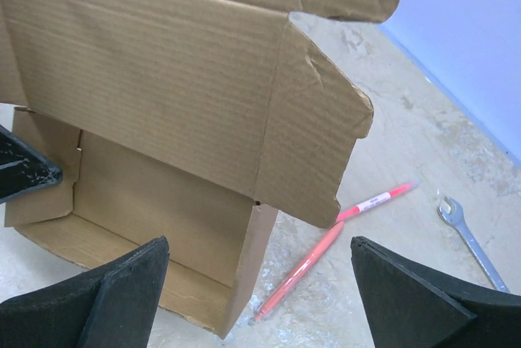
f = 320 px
### If a tag for the gripper must sit beside it facing away from the wrench at (453, 217), should it go on the gripper's right or left side?
Left.

### To find the wrench at (453, 217) in a copy of this photo flipped top-to-bottom, should you look on the left or right?
Right.

